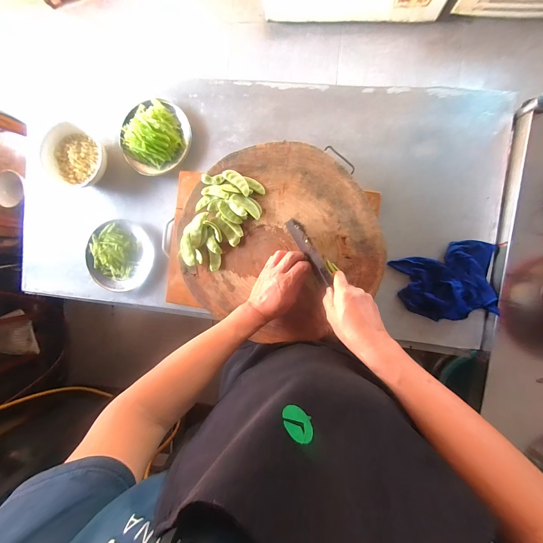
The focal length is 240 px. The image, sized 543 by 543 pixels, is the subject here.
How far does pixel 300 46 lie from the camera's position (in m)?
1.169

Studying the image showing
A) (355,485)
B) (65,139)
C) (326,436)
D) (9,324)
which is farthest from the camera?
(9,324)

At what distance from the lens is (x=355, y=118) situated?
22.30 inches

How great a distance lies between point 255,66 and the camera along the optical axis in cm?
120.5

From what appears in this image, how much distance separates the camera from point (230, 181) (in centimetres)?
49.5

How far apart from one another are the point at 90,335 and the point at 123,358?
237 millimetres

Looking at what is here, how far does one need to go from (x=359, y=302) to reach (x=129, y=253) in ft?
1.865

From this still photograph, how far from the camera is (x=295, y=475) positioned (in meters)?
0.205

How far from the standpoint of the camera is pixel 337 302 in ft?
1.295

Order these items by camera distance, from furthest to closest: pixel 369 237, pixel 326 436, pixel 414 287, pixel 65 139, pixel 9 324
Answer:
pixel 9 324
pixel 65 139
pixel 414 287
pixel 369 237
pixel 326 436

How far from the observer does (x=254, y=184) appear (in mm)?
494

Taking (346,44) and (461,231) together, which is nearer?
(461,231)

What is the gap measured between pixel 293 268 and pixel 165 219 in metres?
0.376

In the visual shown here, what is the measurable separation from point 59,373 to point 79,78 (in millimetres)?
1611

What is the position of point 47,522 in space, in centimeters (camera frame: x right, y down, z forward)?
(-18.1, 20.3, 19.7)

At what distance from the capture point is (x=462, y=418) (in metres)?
0.301

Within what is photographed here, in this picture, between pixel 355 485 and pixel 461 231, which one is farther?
pixel 461 231

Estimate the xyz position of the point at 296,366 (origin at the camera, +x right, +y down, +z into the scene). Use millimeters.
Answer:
(36, 135, 349)

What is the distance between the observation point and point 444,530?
0.609 feet

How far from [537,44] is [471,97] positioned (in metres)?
1.068

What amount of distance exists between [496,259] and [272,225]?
513 millimetres

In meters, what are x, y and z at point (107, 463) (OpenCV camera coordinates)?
(-0.172, 0.201, 0.256)

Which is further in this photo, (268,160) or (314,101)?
(314,101)
